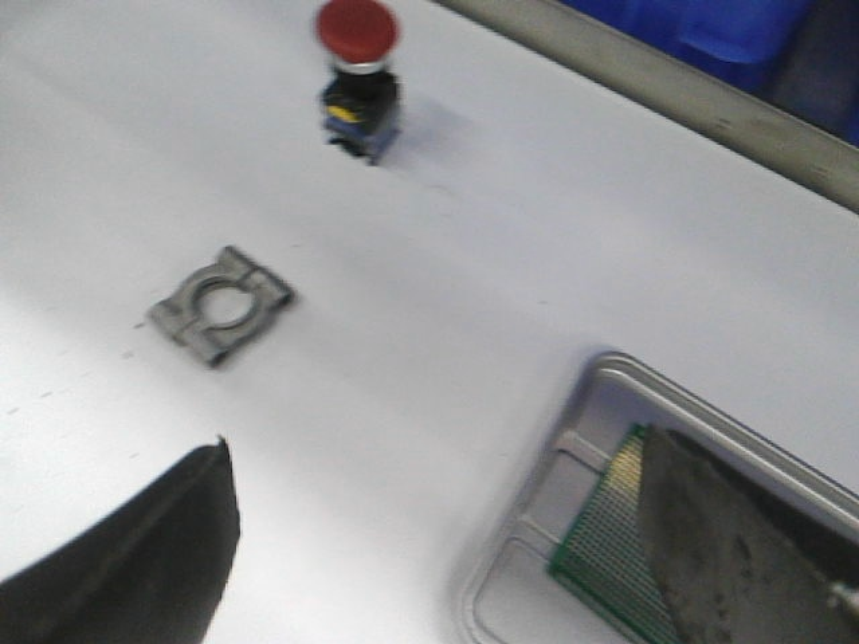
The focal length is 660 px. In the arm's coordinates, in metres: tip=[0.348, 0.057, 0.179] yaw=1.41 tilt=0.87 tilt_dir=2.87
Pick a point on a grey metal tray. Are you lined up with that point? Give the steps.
Grey metal tray: pixel (514, 604)
Where the gripper would land if it went straight down: (391, 592)
Error right in the picture ~ 0.048 m
Error up in the picture ~ -0.005 m
Picture right, in the arm's axes = (cos(yaw), sin(yaw)) = (cos(1.41), sin(1.41)) = (0.160, 0.987)
Picture up, in the arm's axes = (-sin(yaw), cos(yaw)) = (-0.987, 0.160)
Move = error right * picture right + error up * picture up = 0.048 * (0.160, 0.987) + (-0.005) * (-0.987, 0.160) = (0.013, 0.047) m
New position = tip + move = (0.348, 0.057) + (0.013, 0.047) = (0.361, 0.104) m
Distance to move = sqrt(0.013**2 + 0.047**2) = 0.049 m
Lined up (within 0.02 m)? 0.049 >= 0.02, so no
